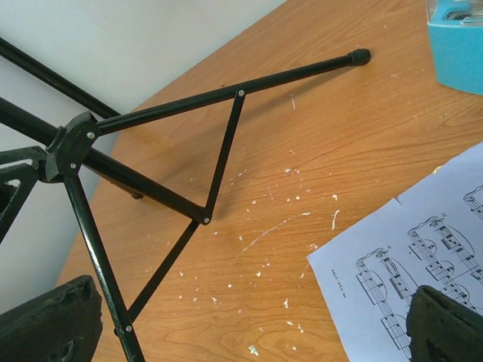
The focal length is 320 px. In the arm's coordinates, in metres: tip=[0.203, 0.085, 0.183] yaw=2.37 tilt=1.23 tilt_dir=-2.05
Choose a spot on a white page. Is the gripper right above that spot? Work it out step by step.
White page: pixel (425, 239)
Spot straight below the gripper: (434, 361)
Gap right in the picture ≈ 0.021 m, after correcting for the viewing angle (in raw pixels, the point is left of the landing spot)
Gap up in the picture ≈ 0.079 m
Picture right, in the arm's axes = (cos(yaw), sin(yaw)) = (cos(2.37), sin(2.37)) = (-0.717, 0.697)
Picture up, in the arm's axes = (-sin(yaw), cos(yaw)) = (-0.697, -0.717)
Move = gap right × picture right + gap up × picture up = 0.021 × (-0.717, 0.697) + 0.079 × (-0.697, -0.717) = (-0.070, -0.042) m
Target = tip + move = (0.203, 0.085) + (-0.070, -0.042) = (0.133, 0.043) m
Length of the move = √((-0.070)² + (-0.042)²) = 0.082 m
Lined up (within 0.02 m)? 0.082 ≥ 0.02, so no
